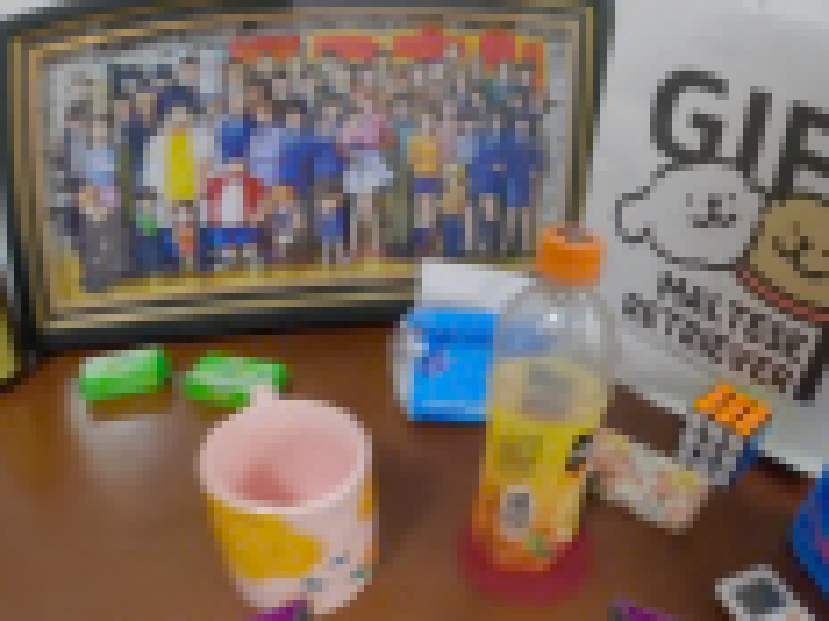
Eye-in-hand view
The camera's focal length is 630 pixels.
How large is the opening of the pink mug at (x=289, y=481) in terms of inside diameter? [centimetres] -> Around 8.6 cm.
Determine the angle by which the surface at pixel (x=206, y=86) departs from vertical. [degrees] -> Around 11°.
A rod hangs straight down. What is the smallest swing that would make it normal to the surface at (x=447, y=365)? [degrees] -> Around 60°.
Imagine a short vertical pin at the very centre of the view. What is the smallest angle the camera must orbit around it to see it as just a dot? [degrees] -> Around 62°.
